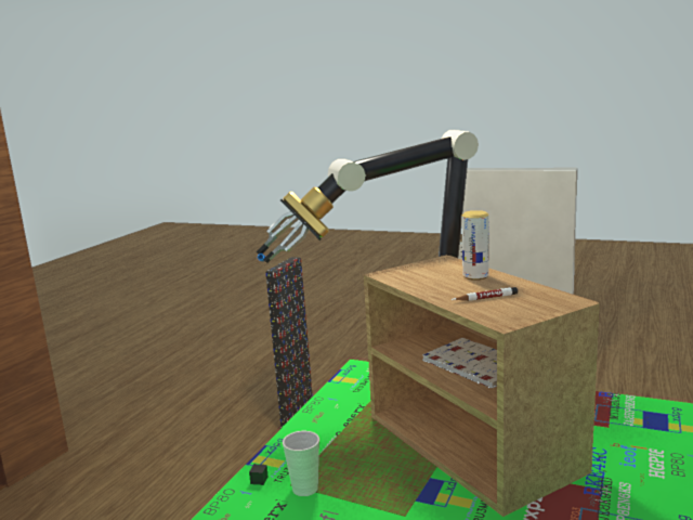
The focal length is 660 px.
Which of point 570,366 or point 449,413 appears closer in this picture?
point 570,366

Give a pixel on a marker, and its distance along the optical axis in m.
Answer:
(487,294), 1.213 m

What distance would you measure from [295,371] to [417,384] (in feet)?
4.56

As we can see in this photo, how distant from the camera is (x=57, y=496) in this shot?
8.241 ft

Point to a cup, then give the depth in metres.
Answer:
(302, 462), 1.208 metres

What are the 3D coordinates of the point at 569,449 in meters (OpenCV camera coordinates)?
(0.407, 0.346, 1.201)

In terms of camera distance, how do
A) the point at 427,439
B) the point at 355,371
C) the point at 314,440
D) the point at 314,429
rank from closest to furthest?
the point at 314,440 → the point at 427,439 → the point at 314,429 → the point at 355,371

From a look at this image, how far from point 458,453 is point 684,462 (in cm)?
43.2

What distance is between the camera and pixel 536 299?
119.9cm

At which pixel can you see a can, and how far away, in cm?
(475, 245), 130.6 cm

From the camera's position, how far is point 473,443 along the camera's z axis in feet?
4.42

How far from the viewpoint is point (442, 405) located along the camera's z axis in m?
1.51

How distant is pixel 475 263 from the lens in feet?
4.32

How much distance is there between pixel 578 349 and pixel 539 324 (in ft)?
0.39

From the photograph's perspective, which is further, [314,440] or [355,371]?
[355,371]

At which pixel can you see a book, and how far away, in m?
(467, 361), 1.317 m

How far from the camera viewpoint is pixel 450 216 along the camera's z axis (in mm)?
1608

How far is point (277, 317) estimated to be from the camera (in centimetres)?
271.3

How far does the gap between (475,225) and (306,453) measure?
542 mm

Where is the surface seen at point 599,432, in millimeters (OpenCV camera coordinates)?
(534, 365, 1386)

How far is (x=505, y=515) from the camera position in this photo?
1148 millimetres
